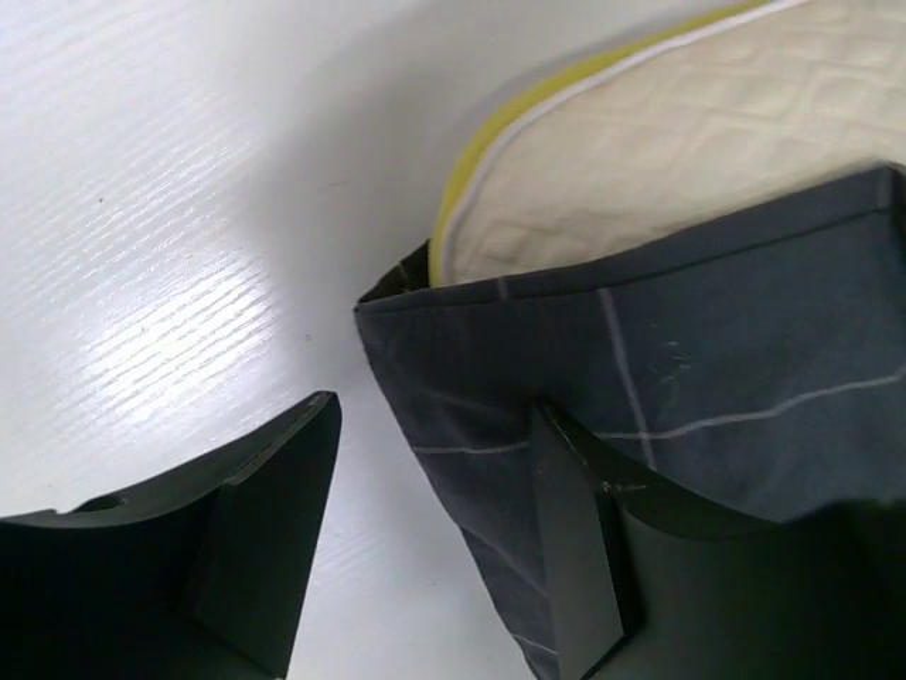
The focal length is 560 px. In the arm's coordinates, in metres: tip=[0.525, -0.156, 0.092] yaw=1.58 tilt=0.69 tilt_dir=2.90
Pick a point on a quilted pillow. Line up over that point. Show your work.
Quilted pillow: at (680, 142)
Where the gripper would land: (426, 399)
Offset right in the picture ≈ 0.060 m
Offset up in the picture ≈ 0.068 m
Picture right, in the arm's axes = (cos(yaw), sin(yaw)) = (cos(1.58), sin(1.58)) = (-0.009, 1.000)
Picture up, in the arm's axes = (-sin(yaw), cos(yaw)) = (-1.000, -0.009)
Move = offset right · picture right + offset up · picture up = 0.060 · (-0.009, 1.000) + 0.068 · (-1.000, -0.009) = (-0.069, 0.059) m
New position = tip + move = (0.525, -0.156) + (-0.069, 0.059) = (0.456, -0.097) m
Distance to move = √((-0.069)² + 0.059²) = 0.091 m
Already lined up (within 0.02 m)? 0.091 ≥ 0.02, so no
